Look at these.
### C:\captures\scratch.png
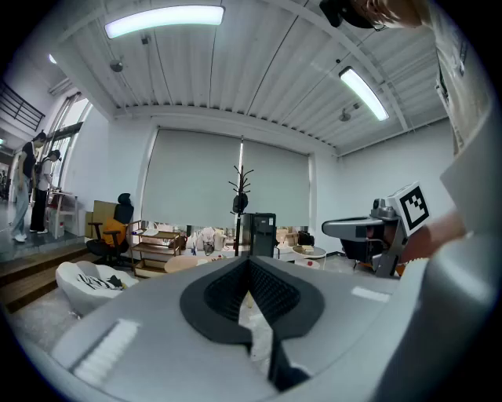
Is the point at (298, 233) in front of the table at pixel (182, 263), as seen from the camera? nope
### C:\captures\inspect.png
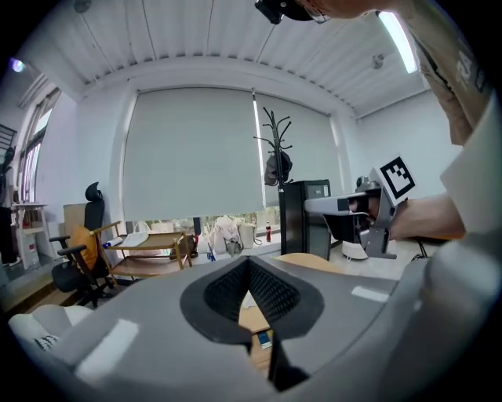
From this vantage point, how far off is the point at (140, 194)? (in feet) 4 feet
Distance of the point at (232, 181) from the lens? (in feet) 5 feet
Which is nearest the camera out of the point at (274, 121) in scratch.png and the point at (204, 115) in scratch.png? the point at (204, 115) in scratch.png
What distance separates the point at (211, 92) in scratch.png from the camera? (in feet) 5 feet
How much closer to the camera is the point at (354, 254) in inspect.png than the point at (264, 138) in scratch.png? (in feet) 4 feet
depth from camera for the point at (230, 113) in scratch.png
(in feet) 7 feet
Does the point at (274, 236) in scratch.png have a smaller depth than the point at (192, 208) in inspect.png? nope
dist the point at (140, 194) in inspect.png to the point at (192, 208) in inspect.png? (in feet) 2 feet
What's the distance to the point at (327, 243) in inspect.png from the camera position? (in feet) 4 feet
